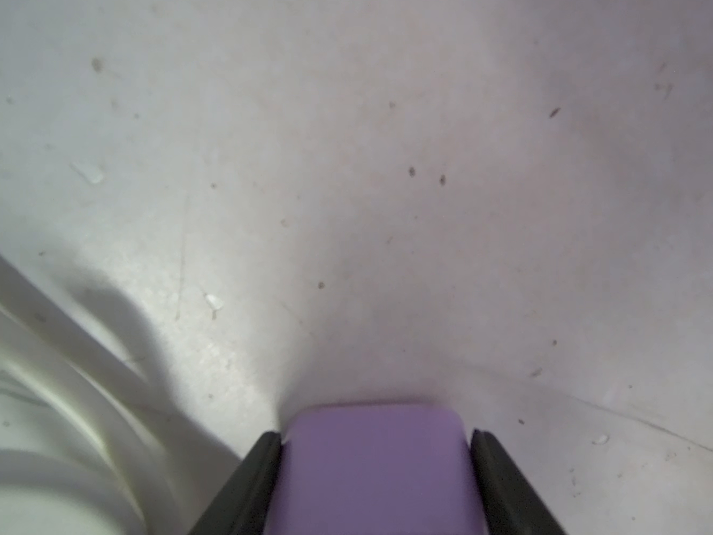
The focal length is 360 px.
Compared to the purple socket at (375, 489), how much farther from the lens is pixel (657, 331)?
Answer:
Seen from the camera, pixel (657, 331) lies further off than the purple socket at (375, 489) by about 2.3 cm.
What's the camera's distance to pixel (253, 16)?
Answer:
From where the picture was taken, pixel (253, 16) is about 6.3 cm away.
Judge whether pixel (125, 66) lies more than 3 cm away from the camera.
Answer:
Yes
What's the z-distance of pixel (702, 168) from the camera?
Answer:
Pixel (702, 168) lies at roughly 8.2 cm from the camera.
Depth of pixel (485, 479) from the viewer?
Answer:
Relative to the camera, pixel (485, 479) sits at a depth of 8.2 cm.
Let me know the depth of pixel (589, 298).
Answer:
Looking through the camera, pixel (589, 298) is about 9.4 cm away.
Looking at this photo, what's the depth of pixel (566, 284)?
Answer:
Pixel (566, 284) is at a depth of 9.2 cm.
